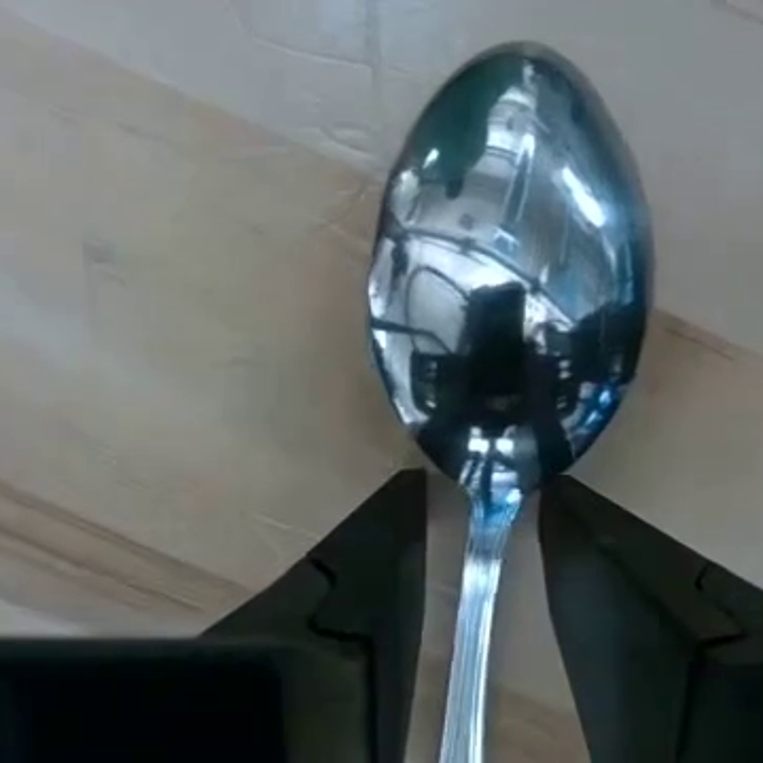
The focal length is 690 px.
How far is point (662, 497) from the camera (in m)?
0.105
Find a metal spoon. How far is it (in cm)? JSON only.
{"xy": [507, 255], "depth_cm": 8.7}
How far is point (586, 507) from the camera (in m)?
0.089
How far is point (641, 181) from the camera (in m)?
0.095
